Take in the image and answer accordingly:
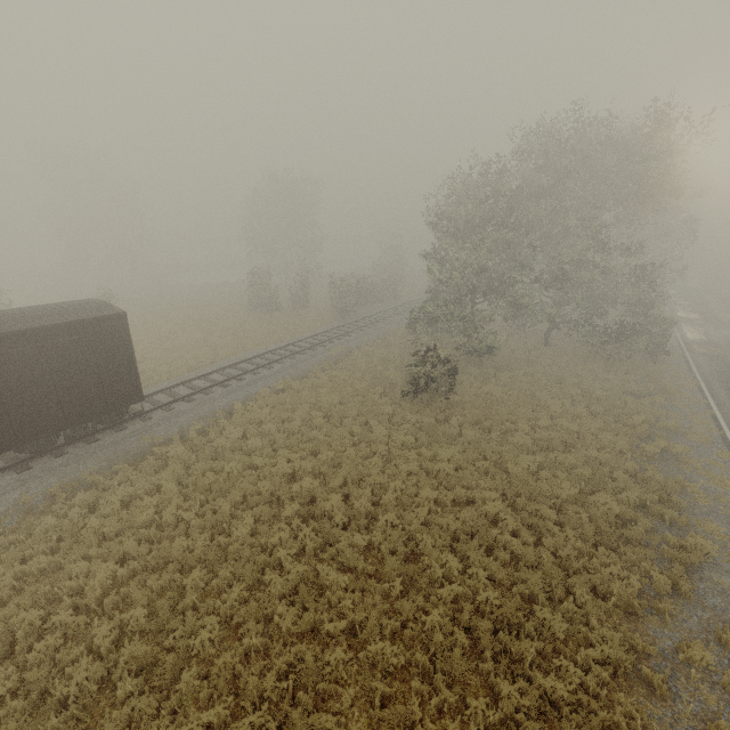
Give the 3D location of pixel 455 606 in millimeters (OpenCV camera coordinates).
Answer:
(2203, 5861, 8867)

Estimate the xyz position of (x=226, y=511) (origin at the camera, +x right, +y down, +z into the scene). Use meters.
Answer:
(-4.28, 4.52, 11.27)

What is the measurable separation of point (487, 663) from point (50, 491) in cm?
1329

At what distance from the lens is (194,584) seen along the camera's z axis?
9.16 meters

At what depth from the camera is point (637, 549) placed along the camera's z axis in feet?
33.6

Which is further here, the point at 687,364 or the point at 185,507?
the point at 687,364

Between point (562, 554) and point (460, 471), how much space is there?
3.91 metres

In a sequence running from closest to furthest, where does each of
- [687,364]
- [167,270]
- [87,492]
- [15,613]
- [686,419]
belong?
[15,613] < [87,492] < [686,419] < [687,364] < [167,270]

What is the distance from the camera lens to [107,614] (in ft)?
28.1

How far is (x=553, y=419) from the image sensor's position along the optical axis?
17688 mm

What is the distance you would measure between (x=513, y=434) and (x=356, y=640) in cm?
1119

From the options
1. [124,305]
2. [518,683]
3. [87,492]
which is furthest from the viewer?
[124,305]

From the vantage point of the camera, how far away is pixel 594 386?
68.7 ft

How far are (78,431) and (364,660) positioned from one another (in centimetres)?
1259

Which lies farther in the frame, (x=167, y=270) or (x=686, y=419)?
(x=167, y=270)

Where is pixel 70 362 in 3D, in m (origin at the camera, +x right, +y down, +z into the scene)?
(-9.95, -0.10, 12.31)

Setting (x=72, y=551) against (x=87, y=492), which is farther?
(x=87, y=492)

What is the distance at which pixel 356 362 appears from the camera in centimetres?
2397

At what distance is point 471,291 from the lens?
20.8m

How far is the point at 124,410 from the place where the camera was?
48.4 ft

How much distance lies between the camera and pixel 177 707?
22.5 feet
